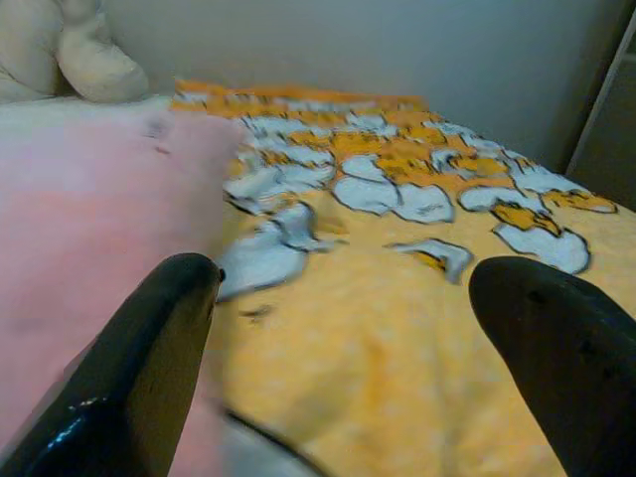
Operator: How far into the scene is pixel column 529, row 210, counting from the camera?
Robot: 62.0 centimeters
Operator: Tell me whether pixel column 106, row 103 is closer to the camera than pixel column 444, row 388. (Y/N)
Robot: N
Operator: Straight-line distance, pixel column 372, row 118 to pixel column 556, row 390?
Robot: 105.9 centimeters
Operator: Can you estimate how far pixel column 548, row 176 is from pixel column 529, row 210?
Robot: 20.7 centimeters
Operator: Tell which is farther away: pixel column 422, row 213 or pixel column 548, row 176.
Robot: Pixel column 548, row 176
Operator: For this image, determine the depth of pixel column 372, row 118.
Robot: 107.3 centimeters
